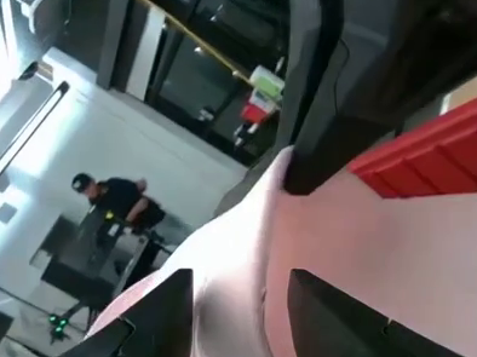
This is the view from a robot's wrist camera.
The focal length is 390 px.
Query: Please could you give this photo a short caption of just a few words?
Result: Black gripper with pale pink cloth
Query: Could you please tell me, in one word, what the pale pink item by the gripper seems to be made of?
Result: Fabric
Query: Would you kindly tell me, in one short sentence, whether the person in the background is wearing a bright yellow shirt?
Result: No, the person is wearing a dark shirt.
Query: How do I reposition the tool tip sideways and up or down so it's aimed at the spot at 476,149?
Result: right by 193mm; up by 4mm
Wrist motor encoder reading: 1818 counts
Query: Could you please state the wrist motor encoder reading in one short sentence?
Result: The wrist motor encoder reads 1818 counts.
